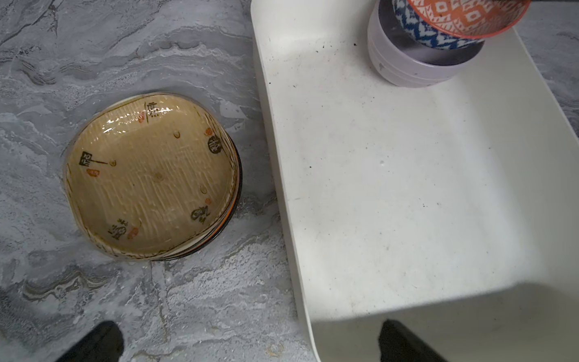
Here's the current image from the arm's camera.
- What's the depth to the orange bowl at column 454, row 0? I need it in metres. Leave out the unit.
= 0.290
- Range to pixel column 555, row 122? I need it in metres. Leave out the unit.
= 0.275
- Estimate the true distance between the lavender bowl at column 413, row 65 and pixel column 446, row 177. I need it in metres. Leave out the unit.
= 0.118
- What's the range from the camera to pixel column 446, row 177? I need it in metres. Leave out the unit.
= 0.324
